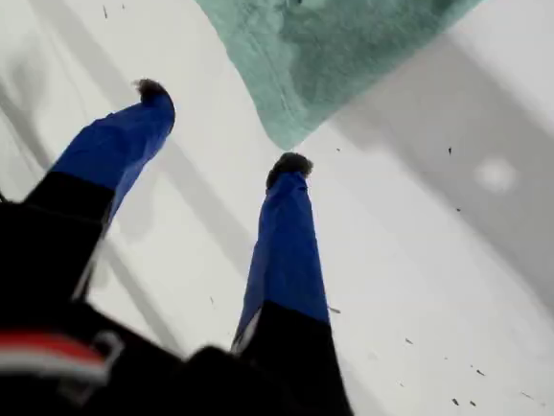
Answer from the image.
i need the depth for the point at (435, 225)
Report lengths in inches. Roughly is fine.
The depth is 8 inches.

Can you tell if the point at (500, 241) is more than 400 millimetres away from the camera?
no

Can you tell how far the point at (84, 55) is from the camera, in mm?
Maybe 305 millimetres.

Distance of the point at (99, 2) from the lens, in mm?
It's roughly 272 millimetres from the lens.

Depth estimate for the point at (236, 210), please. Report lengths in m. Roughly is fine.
I'd say 0.27 metres.

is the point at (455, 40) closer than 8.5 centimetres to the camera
no

